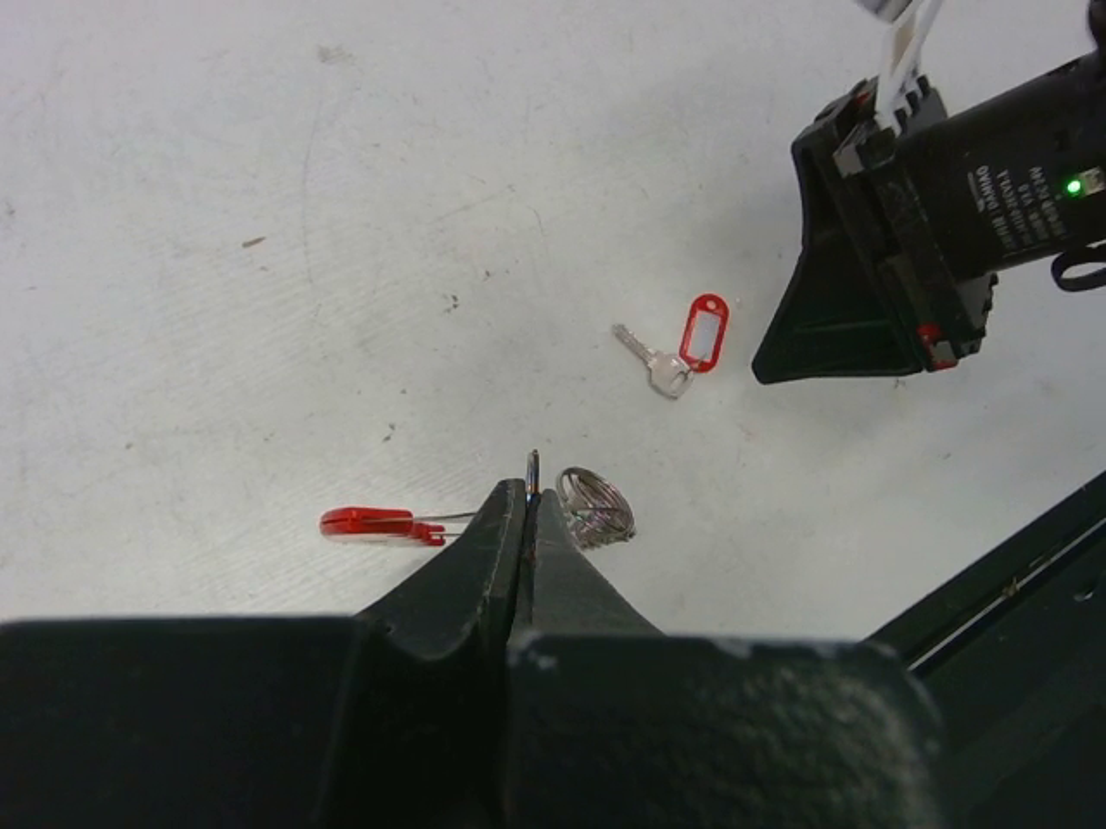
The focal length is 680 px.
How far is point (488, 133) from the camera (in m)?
0.404
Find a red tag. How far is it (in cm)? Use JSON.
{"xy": [709, 318], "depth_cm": 39.2}
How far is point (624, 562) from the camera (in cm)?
35.2
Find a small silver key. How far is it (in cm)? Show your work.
Position in the image: (669, 375)
Endpoints: (619, 324), (684, 389)
Span in the image = sqrt((684 - 619)^2 + (389 - 324)^2) = 92 px
True span: about 5.1 cm
Distance = focal length * true span / span in the image = 680 * 5.1 / 92 = 37.7 cm
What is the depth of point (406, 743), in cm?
5.0
